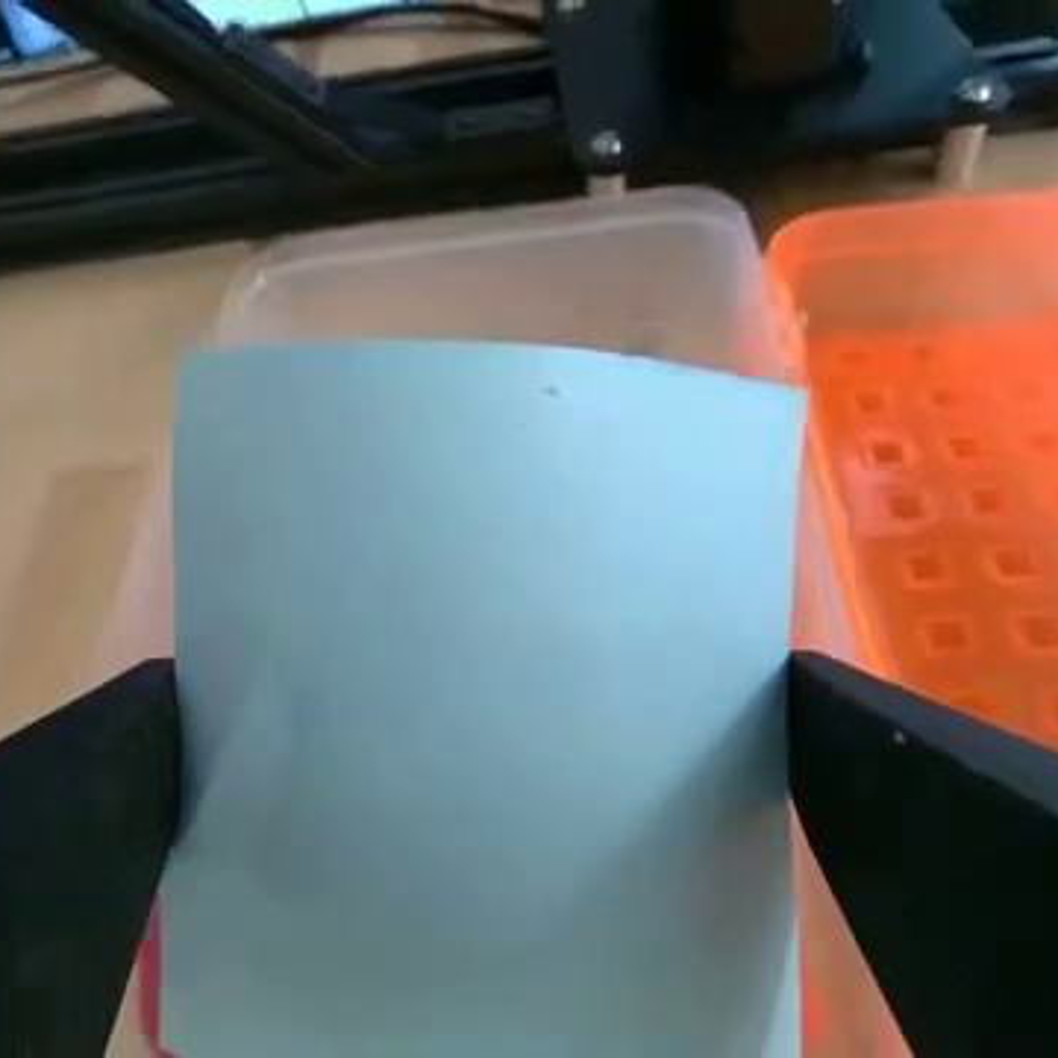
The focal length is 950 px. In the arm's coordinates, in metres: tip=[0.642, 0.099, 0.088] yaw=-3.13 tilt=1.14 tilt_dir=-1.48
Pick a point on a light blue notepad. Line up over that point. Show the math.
Light blue notepad: pixel (480, 692)
Spot straight below the gripper: (492, 693)
Offset right in the picture ~ 0.000 m
Offset up in the picture ~ -0.014 m
Picture right, in the arm's axes = (cos(yaw), sin(yaw)) = (cos(-3.13), sin(-3.13)) = (-1.000, -0.012)
Picture up, in the arm's axes = (-sin(yaw), cos(yaw)) = (0.012, -1.000)
Move = offset right * picture right + offset up * picture up = 0.000 * (-1.000, -0.012) + (-0.014) * (0.012, -1.000) = (0.000, 0.014) m
Goal = tip + move = (0.642, 0.099) + (0.000, 0.014) = (0.642, 0.113) m
Length of the move = sqrt(0.000**2 + 0.014**2) = 0.014 m
Lined up to begin with (within 0.02 m)? 0.014 < 0.02, so yes
